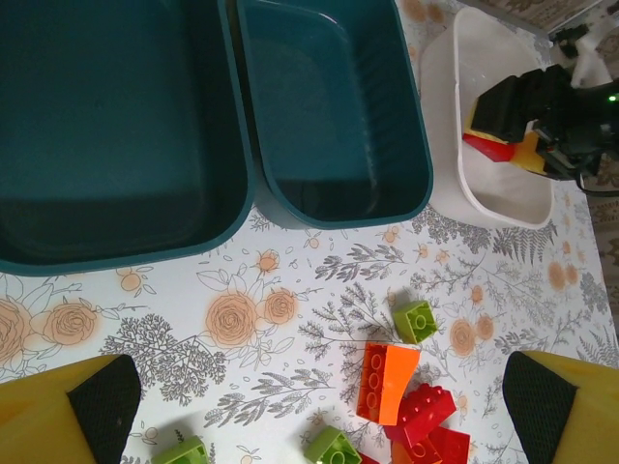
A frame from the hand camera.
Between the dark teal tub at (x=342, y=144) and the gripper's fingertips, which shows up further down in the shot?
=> The gripper's fingertips are further down in the shot.
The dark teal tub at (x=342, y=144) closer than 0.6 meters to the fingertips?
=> Yep
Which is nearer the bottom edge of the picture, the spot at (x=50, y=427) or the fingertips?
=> The spot at (x=50, y=427) is closer to the bottom edge than the fingertips.
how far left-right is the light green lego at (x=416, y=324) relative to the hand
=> 0.094 meters right, approximately.
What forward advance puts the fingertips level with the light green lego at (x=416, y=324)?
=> Estimated 0.211 meters.
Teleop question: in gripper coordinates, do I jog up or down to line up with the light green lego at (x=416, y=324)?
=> Move the gripper down.
